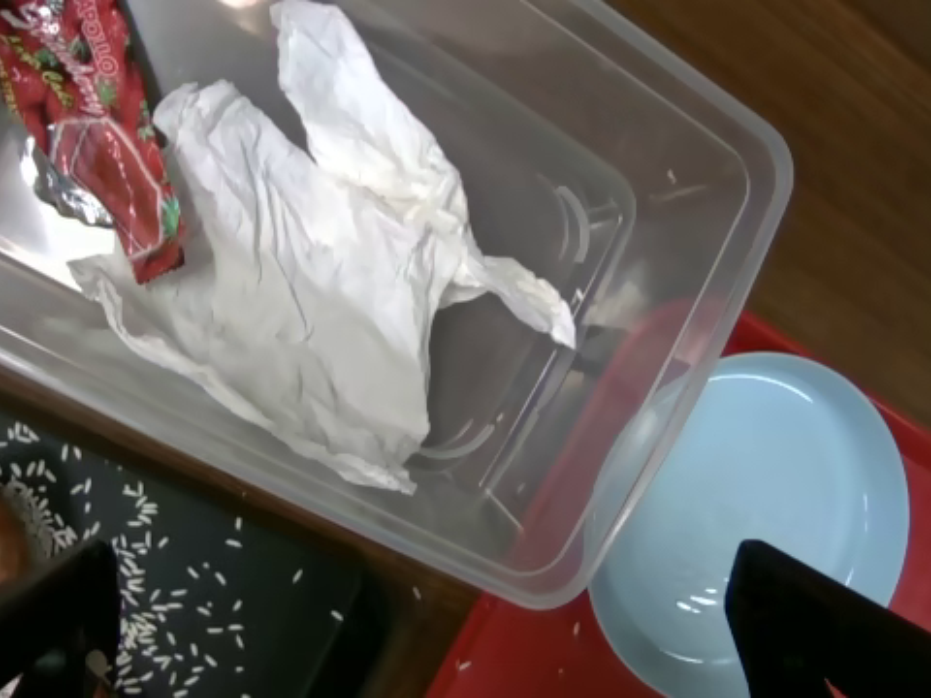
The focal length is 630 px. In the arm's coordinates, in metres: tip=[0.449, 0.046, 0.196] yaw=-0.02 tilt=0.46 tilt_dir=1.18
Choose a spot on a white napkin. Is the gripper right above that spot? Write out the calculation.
White napkin: at (286, 320)
Spot straight below the gripper: (354, 425)
Error right in the image ≈ -0.027 m
Error up in the image ≈ 0.040 m
Image right, in the arm's axes = (cos(yaw), sin(yaw)) = (cos(-0.02), sin(-0.02)) = (1.000, -0.020)
Image up, in the arm's axes = (-sin(yaw), cos(yaw)) = (0.020, 1.000)
Move = error right × image right + error up × image up = -0.027 × (1.000, -0.020) + 0.040 × (0.020, 1.000) = (-0.026, 0.041) m
Target = tip + move = (0.449, 0.046) + (-0.026, 0.041) = (0.423, 0.087) m
Length of the move = √((-0.026)² + 0.041²) = 0.049 m
Lined up (within 0.02 m)? 0.049 ≥ 0.02, so no
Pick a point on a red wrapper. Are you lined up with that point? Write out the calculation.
Red wrapper: at (59, 39)
Spot straight below the gripper: (354, 425)
Error right in the image ≈ -0.118 m
Error up in the image ≈ 0.153 m
Image right, in the arm's axes = (cos(yaw), sin(yaw)) = (cos(-0.02), sin(-0.02)) = (1.000, -0.020)
Image up, in the arm's axes = (-sin(yaw), cos(yaw)) = (0.020, 1.000)
Move = error right × image right + error up × image up = -0.118 × (1.000, -0.020) + 0.153 × (0.020, 1.000) = (-0.115, 0.155) m
Target = tip + move = (0.449, 0.046) + (-0.115, 0.155) = (0.334, 0.201) m
Length of the move = √((-0.115)² + 0.155²) = 0.193 m
Lined up (within 0.02 m)? 0.193 ≥ 0.02, so no
